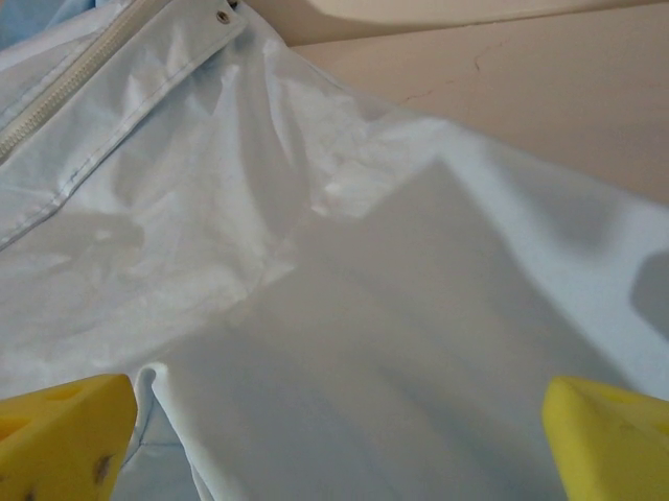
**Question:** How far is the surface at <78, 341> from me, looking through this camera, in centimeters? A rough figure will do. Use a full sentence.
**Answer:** In camera coordinates, the surface at <78, 341> has a depth of 20 centimeters.

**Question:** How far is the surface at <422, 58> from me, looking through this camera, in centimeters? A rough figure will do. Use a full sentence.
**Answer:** The surface at <422, 58> lies at roughly 35 centimeters from the camera.

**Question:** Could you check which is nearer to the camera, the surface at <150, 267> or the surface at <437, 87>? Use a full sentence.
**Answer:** Between the surface at <150, 267> and the surface at <437, 87>, the lens is nearest to the surface at <150, 267>.

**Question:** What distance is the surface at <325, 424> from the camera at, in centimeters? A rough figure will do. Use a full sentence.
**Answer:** Relative to the camera, the surface at <325, 424> sits at a depth of 15 centimeters.

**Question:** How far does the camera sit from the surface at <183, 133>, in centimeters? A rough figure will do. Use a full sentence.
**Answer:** Measured from the camera, the surface at <183, 133> is 29 centimeters away.

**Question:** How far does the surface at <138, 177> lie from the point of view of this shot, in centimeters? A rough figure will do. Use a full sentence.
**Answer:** The surface at <138, 177> appears at a camera distance of 27 centimeters.

